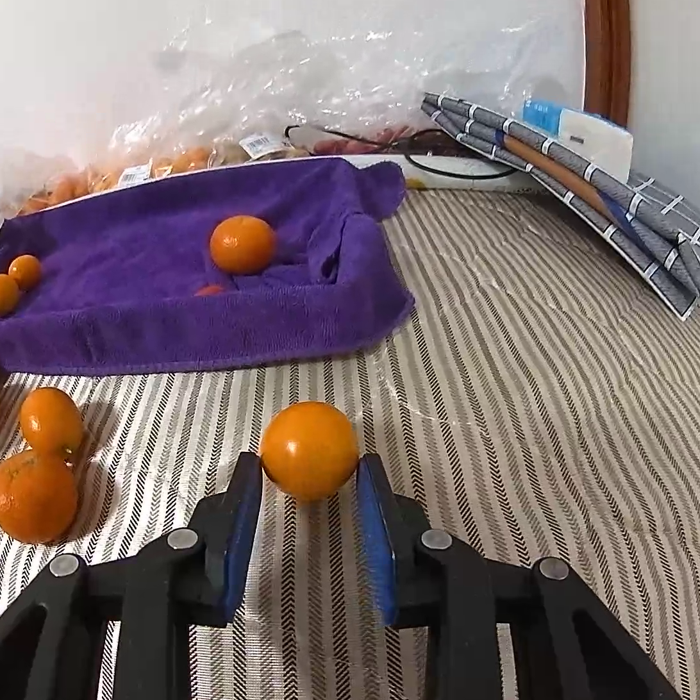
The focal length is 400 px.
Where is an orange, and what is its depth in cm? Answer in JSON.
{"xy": [309, 451], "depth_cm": 10.7}
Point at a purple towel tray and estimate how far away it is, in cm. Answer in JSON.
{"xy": [148, 339], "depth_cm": 18.2}
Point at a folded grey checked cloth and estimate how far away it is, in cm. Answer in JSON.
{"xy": [622, 204], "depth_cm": 19.5}
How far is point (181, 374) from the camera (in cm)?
19.3
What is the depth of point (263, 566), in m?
0.121
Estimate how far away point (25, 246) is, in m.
0.305
